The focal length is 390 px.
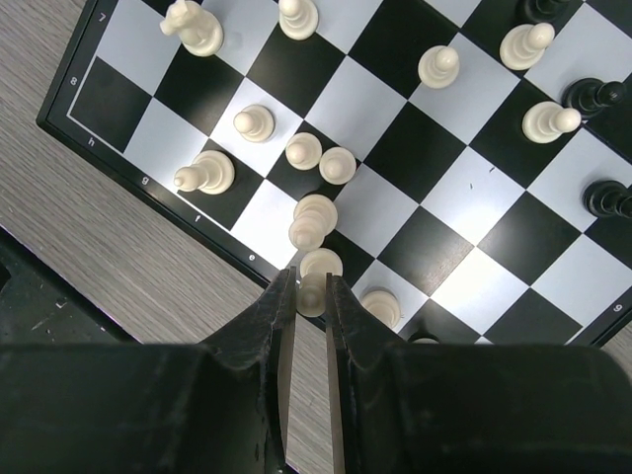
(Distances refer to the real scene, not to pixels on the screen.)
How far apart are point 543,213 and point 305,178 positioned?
0.10m

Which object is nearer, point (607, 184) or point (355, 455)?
point (355, 455)

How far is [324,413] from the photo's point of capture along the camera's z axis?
8.77 inches

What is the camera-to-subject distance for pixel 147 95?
0.17m

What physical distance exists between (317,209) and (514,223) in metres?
0.09

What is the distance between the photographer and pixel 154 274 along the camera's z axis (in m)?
0.21

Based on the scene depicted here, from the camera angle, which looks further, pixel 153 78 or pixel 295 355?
pixel 295 355

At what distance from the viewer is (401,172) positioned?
0.17 m

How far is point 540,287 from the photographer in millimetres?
172

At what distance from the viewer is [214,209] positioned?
18.3 cm

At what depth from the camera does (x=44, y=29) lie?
189 mm

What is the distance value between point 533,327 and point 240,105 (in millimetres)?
167

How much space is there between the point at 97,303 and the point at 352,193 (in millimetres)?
165

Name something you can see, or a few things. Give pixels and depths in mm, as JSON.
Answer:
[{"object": "board", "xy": [390, 44], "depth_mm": 155}]

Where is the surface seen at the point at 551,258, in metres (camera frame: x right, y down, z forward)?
(0.102, 0.009, 0.168)

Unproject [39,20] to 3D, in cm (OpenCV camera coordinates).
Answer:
(-13.6, -10.6, 18.8)

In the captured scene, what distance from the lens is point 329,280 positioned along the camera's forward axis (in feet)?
0.44

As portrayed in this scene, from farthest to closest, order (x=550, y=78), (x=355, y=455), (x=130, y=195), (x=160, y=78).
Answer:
(x=130, y=195) > (x=160, y=78) > (x=550, y=78) > (x=355, y=455)
